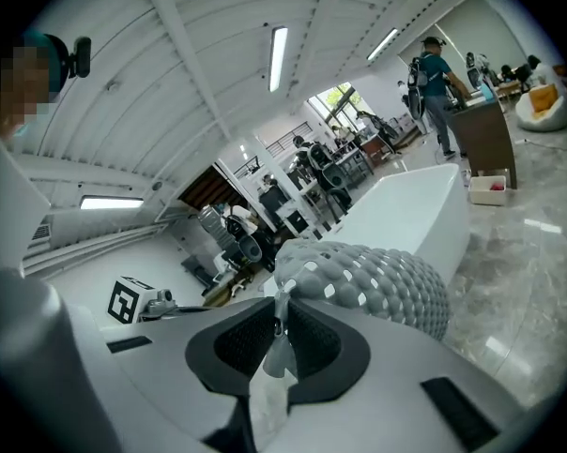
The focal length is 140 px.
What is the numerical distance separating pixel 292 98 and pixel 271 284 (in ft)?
13.371

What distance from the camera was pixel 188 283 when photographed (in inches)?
129.30

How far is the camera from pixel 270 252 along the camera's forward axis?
2.780 meters

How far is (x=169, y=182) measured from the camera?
261.8 centimetres

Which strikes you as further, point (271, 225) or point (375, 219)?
point (271, 225)

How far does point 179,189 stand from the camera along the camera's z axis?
2788mm

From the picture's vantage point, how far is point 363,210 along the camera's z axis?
3.356ft

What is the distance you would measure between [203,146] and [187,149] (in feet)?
1.314

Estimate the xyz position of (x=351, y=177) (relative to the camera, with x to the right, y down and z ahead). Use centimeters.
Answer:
(169.2, -121.9, 323.3)

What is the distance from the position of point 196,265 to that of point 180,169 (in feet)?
8.969

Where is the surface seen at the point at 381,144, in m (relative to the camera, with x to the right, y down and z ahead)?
(2.646, -2.216, 3.075)

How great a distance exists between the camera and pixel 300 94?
9.334ft

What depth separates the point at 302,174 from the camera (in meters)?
3.184

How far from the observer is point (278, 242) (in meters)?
3.171

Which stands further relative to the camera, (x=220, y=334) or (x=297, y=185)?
(x=297, y=185)

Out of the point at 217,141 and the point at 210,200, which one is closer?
the point at 217,141

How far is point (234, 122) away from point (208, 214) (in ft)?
7.131
